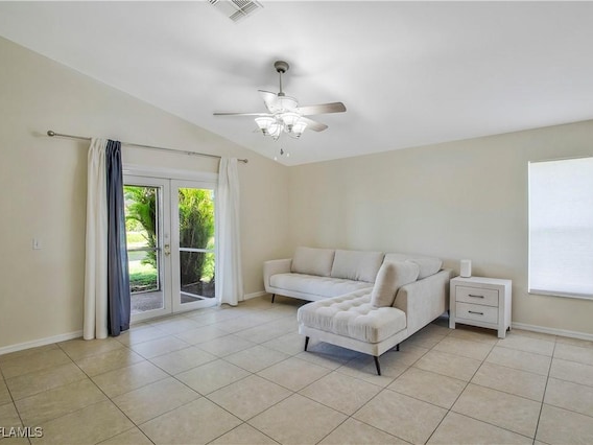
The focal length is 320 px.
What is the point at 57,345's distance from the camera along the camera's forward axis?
3.71 meters

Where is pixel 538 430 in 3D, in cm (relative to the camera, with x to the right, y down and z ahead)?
(157, 135, 205)

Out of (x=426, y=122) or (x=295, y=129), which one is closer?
(x=295, y=129)

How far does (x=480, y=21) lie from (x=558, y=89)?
1278 mm

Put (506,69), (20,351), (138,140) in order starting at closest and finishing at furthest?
(506,69) < (20,351) < (138,140)

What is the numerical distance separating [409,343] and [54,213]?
4.30 metres

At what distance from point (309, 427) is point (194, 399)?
96 centimetres

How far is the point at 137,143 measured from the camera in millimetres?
4376

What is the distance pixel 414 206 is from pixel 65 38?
15.1ft

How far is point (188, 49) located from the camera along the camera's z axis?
325cm

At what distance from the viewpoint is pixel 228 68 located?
11.4 feet

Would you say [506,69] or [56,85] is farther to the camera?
[56,85]

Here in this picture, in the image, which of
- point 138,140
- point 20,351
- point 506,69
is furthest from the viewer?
point 138,140

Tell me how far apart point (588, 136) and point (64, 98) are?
5904mm

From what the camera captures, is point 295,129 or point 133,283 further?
point 133,283

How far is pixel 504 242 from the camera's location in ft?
12.9

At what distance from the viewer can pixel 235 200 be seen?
17.4 feet

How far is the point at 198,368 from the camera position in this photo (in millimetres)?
3074

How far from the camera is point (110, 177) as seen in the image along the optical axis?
13.2 feet

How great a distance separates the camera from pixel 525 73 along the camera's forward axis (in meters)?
2.85

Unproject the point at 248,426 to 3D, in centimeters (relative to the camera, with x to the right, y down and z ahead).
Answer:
(-32, 138, 219)

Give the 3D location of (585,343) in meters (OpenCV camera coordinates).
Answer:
(3.12, 1.31, 3.41)

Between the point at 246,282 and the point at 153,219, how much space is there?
1905 mm
